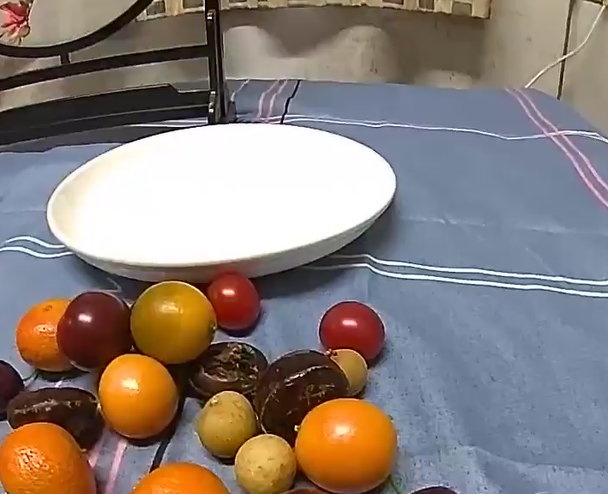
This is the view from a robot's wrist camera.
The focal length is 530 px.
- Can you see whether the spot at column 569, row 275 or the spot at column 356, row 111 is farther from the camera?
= spot at column 356, row 111
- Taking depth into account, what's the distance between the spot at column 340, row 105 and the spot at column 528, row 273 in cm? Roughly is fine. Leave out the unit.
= 39
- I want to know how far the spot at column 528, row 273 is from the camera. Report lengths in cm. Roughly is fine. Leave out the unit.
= 33
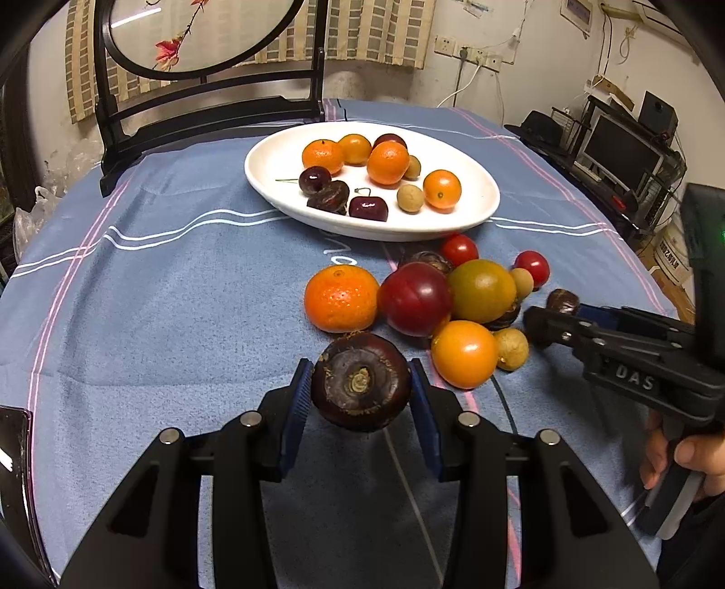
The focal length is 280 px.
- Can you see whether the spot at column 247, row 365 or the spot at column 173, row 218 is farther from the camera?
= spot at column 173, row 218
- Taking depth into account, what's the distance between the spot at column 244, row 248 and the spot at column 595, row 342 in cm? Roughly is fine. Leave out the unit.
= 23
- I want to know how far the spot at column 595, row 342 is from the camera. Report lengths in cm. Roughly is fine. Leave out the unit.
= 10
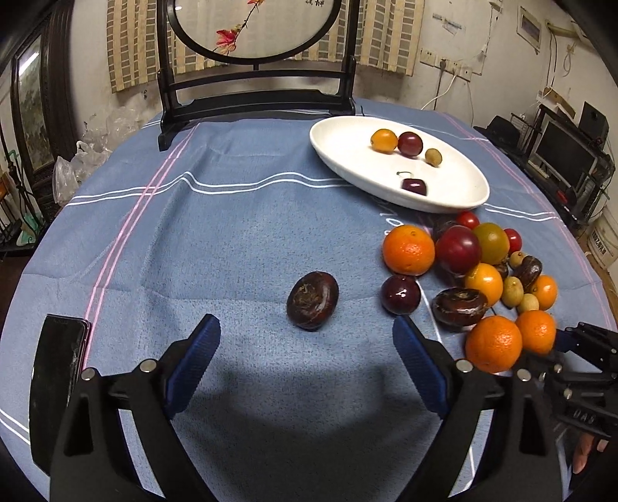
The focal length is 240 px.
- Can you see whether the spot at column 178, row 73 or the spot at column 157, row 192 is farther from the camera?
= spot at column 178, row 73
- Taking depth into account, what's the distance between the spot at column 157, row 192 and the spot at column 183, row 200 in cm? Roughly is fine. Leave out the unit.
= 6
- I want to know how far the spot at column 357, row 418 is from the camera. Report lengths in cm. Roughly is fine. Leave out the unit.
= 11
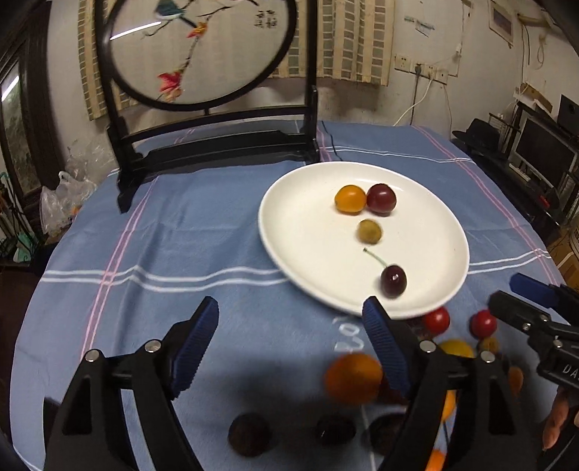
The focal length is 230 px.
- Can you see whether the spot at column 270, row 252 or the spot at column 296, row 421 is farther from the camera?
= spot at column 270, row 252
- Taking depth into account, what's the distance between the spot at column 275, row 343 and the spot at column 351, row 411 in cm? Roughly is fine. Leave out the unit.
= 9
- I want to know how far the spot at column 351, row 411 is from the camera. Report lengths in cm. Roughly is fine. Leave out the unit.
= 14
